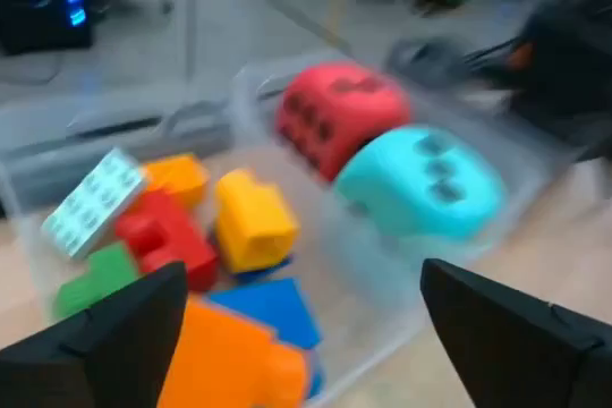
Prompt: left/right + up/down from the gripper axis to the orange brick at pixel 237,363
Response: left: 2.3 centimeters / down: 5.4 centimeters

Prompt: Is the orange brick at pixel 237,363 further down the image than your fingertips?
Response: yes

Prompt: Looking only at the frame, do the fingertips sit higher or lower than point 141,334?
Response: higher

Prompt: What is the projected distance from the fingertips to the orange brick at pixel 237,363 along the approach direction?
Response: 2.1 centimeters

